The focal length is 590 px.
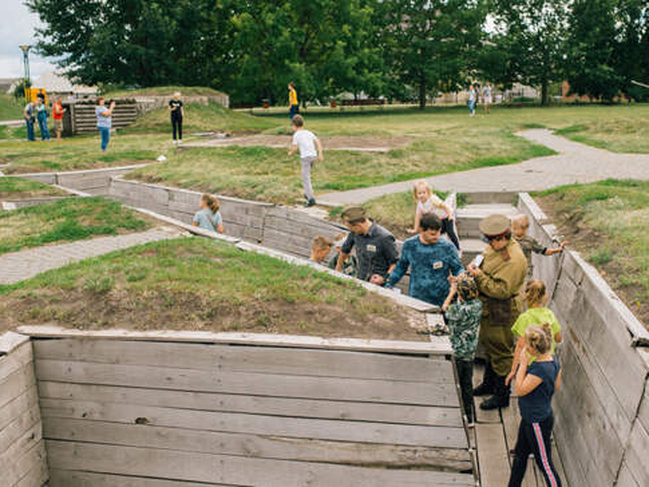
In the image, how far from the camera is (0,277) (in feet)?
25.2

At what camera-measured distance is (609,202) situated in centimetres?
882

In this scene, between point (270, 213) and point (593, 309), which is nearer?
point (593, 309)

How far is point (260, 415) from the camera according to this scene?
5107mm

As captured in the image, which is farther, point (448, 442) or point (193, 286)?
point (193, 286)

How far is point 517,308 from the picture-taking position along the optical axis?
6180 millimetres

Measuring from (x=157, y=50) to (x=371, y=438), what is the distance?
135 feet

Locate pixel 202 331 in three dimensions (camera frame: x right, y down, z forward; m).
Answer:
(-1.11, 0.80, 5.47)

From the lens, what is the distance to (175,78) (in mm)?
43671

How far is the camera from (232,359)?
204 inches

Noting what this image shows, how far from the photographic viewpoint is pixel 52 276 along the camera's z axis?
6974 mm

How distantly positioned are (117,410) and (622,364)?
14.4 ft

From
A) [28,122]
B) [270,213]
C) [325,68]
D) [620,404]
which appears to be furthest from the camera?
[325,68]

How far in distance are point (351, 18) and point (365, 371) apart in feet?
129

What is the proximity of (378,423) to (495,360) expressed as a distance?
207 cm

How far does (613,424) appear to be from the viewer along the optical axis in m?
4.46

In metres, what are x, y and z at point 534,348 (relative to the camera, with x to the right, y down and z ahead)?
(1.66, 0.83, 4.56)

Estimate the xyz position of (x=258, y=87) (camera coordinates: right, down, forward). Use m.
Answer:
(-4.65, -11.13, 42.47)

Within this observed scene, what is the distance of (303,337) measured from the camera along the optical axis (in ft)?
17.1

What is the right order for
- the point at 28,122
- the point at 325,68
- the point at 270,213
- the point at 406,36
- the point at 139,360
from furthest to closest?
the point at 406,36 > the point at 325,68 > the point at 28,122 > the point at 270,213 > the point at 139,360

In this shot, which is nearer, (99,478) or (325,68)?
(99,478)

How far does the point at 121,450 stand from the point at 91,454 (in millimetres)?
314

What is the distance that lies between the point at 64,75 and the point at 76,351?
43.5 m
